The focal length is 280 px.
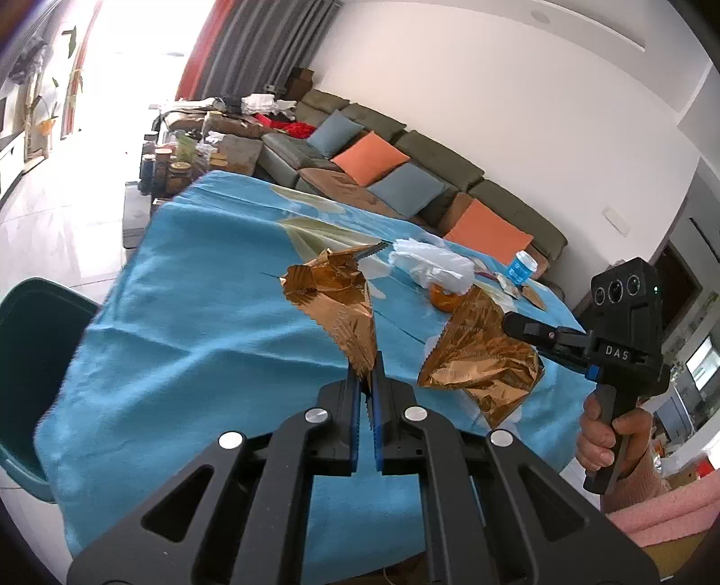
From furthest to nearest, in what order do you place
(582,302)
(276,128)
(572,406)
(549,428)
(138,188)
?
(276,128) > (582,302) > (138,188) > (572,406) > (549,428)

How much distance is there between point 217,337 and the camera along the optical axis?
156mm

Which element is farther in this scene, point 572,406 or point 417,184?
point 417,184

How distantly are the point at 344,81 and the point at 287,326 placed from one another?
3.189 meters

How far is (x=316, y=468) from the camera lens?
0.064m

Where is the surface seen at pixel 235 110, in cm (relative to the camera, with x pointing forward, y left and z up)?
(209.2, 126.0, 175.5)

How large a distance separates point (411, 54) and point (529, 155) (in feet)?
4.935

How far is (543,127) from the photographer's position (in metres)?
1.340

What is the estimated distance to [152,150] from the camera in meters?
0.796

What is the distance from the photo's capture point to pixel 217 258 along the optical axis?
0.210 meters

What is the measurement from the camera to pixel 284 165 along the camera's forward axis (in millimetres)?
1786

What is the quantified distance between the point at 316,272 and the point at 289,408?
87 millimetres

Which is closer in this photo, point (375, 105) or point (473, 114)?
point (473, 114)

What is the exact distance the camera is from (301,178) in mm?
1659

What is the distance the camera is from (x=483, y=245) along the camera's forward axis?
1.415 m

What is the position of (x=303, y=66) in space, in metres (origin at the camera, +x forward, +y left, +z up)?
(2.708, 0.790, 2.934)

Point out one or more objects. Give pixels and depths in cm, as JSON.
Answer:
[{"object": "worktop", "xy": [189, 315], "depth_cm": 15.8}, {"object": "gold wrapper", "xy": [333, 297], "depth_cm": 11.8}]

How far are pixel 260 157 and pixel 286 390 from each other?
2302 mm
